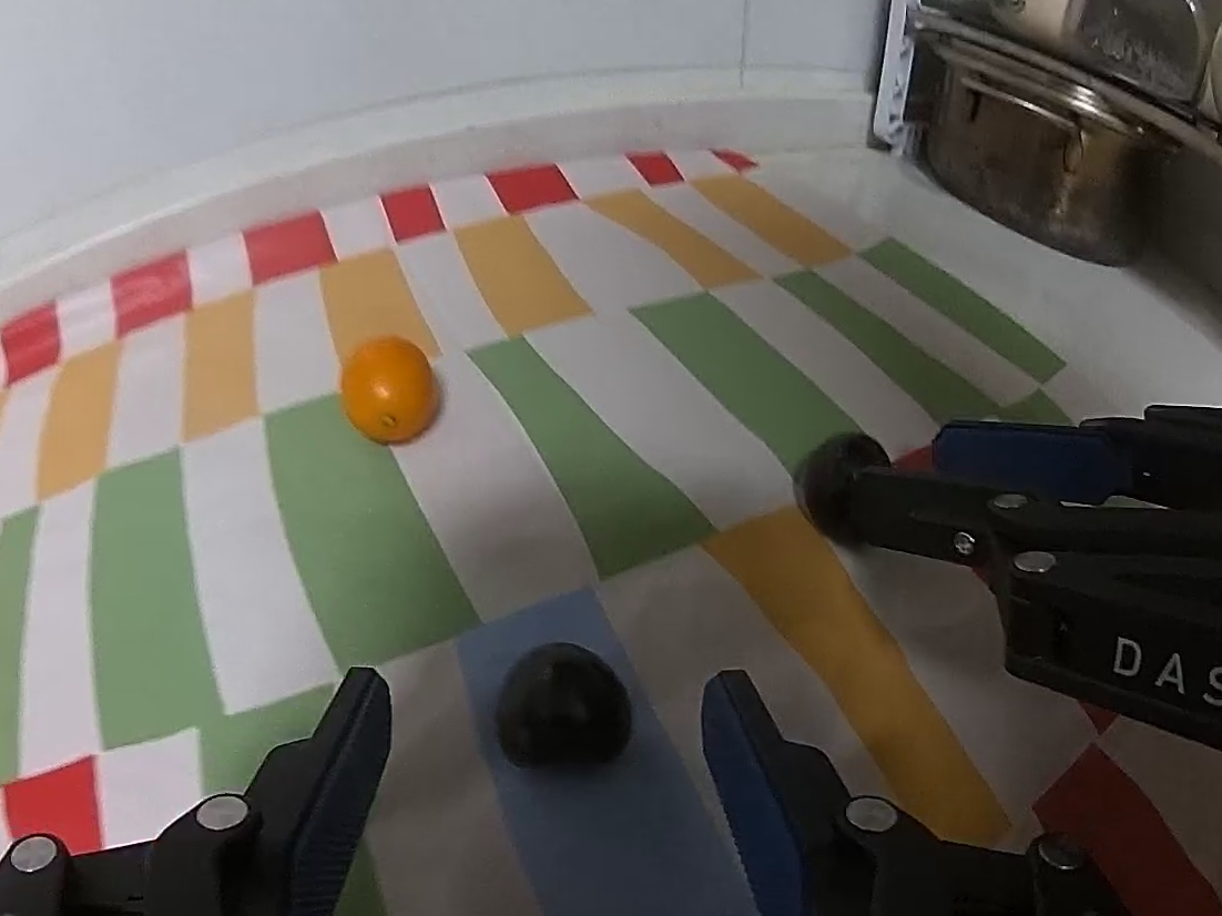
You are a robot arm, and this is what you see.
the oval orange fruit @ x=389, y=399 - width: 3.0 cm
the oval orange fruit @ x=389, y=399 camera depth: 19.9 cm
